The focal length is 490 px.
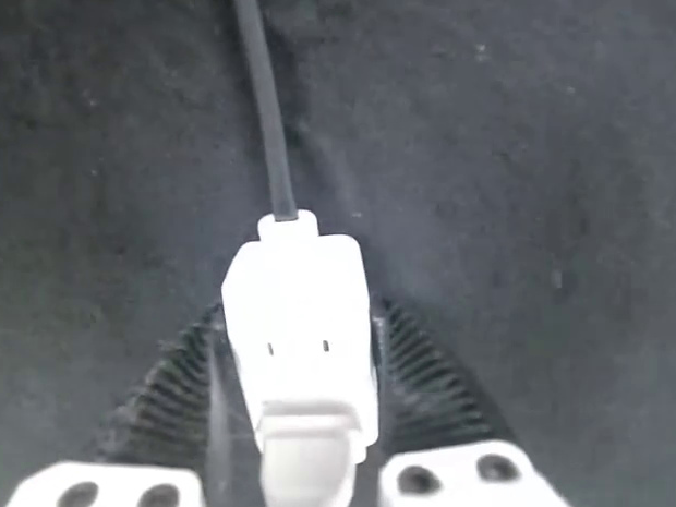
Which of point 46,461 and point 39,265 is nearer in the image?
point 39,265

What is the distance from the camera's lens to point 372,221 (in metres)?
0.116

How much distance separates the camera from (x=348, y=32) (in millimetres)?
96

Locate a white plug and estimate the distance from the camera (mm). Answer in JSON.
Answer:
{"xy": [300, 308], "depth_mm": 105}

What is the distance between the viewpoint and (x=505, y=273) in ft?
0.404

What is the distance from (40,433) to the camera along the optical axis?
145mm

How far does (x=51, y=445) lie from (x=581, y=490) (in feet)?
0.544

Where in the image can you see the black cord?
(264, 111)

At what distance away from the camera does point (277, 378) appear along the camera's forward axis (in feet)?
0.352

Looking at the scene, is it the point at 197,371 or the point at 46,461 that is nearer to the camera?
the point at 197,371

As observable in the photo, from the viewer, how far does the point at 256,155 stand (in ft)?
0.353

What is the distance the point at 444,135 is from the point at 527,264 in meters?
0.040

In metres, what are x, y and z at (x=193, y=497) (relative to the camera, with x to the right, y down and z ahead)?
(-0.021, 0.035, 0.071)

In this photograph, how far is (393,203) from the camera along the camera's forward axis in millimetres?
114

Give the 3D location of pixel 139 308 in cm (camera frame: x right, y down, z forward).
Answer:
(-5.1, 1.4, 12.5)

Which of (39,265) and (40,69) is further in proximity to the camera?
(39,265)

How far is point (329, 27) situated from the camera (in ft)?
0.313

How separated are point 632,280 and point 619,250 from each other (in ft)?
0.034
